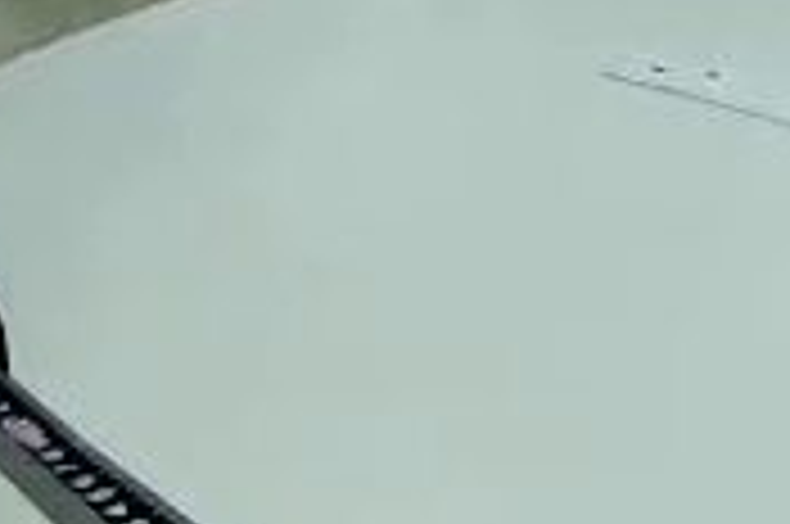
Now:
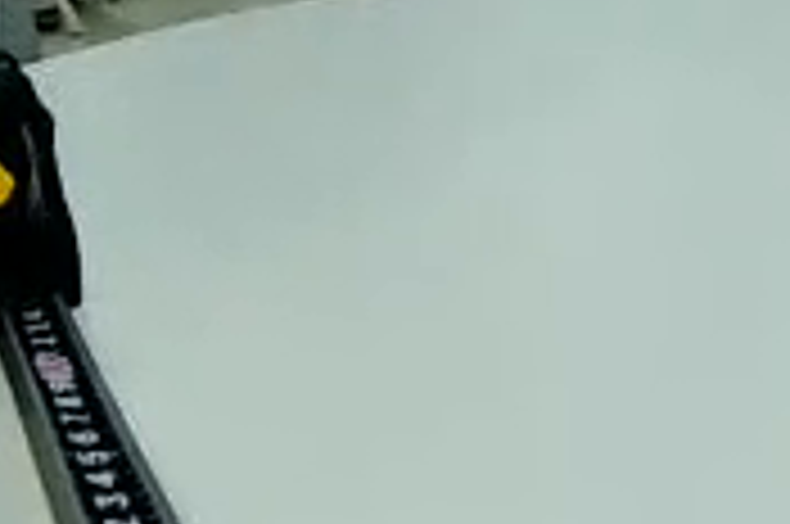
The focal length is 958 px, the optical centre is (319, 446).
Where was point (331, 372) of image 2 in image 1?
[249, 384]
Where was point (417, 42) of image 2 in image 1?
[194, 66]
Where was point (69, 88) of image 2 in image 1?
out of view
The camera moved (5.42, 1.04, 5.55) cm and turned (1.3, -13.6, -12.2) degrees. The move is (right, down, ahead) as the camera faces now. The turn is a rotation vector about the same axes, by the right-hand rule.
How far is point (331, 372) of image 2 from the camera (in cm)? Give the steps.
In image 1: (249, 384)
Lens distortion: small
Corrected for the turn = (249, 384) rotated by (-1.3, 13.6, 12.2) degrees = (489, 416)
Parallax in x = 489 - 331 = 158 px
Pixels from centre = 489 - 319 = 170 px
Depth = (focal length * move right - pixels from centre * move ahead) / parallax = (958 * 5.42 - 170 * 5.55) / 158 = (5192.36 - 943.5) / 158 = 4248.86 / 158 = 26.9 cm
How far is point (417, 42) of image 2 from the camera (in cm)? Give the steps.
In image 1: (194, 66)
Lens distortion: too large to triangulate
Depth ≈ 56.3 cm
